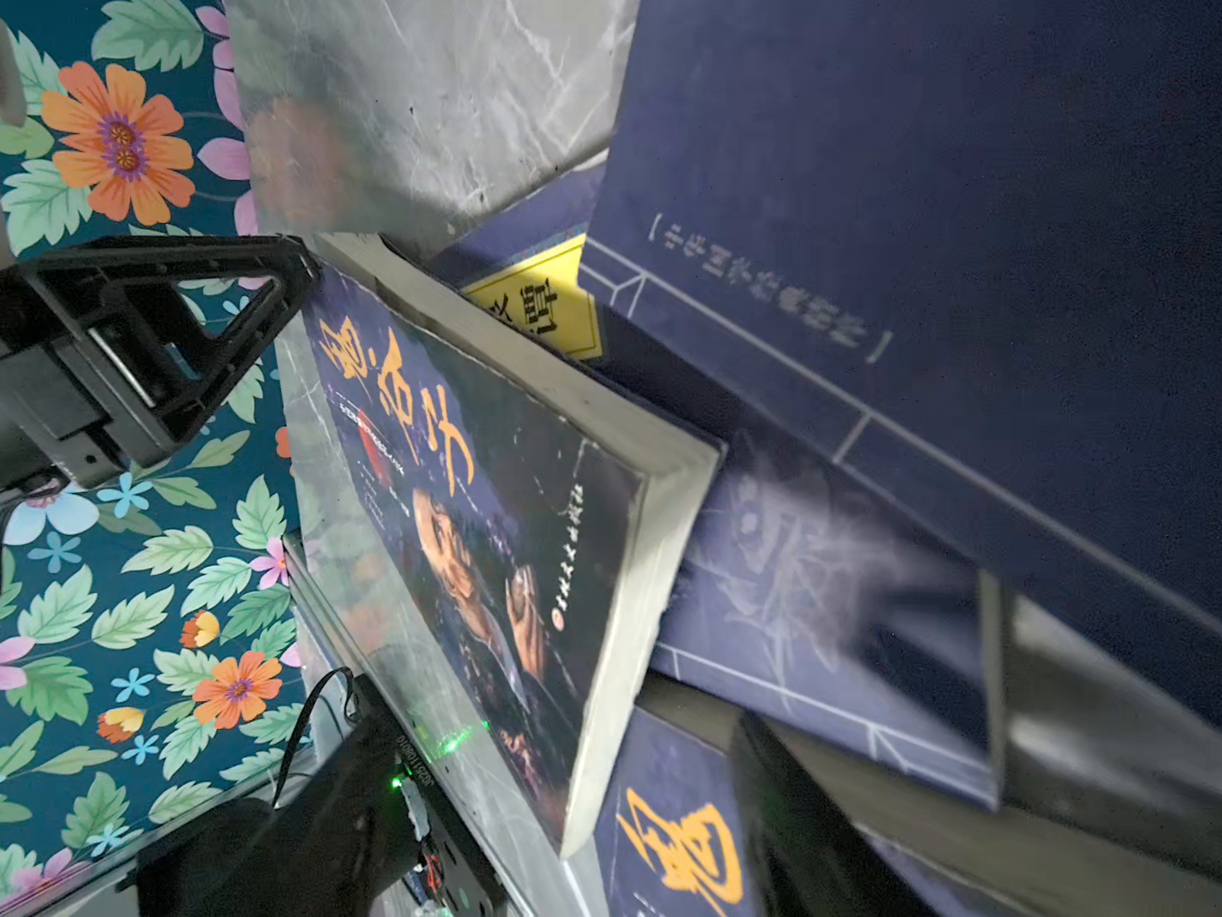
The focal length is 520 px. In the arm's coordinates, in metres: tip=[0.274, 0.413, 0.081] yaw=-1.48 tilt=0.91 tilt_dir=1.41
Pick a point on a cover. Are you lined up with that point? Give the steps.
Cover: at (499, 501)
Where the gripper would land, going straight down: (726, 617)
Gap right in the picture ≈ -0.059 m
Gap up in the picture ≈ 0.018 m
Picture right, in the arm's axes = (cos(yaw), sin(yaw)) = (cos(-1.48), sin(-1.48)) = (0.091, -0.996)
Picture up, in the arm's axes = (-sin(yaw), cos(yaw)) = (0.996, 0.091)
Move = gap right × picture right + gap up × picture up = -0.059 × (0.091, -0.996) + 0.018 × (0.996, 0.091) = (0.013, 0.060) m
Goal = tip + move = (0.274, 0.413) + (0.013, 0.060) = (0.287, 0.473) m
Distance to move = √(0.013² + 0.060²) = 0.061 m
Lined up (within 0.02 m)? 0.061 ≥ 0.02, so no
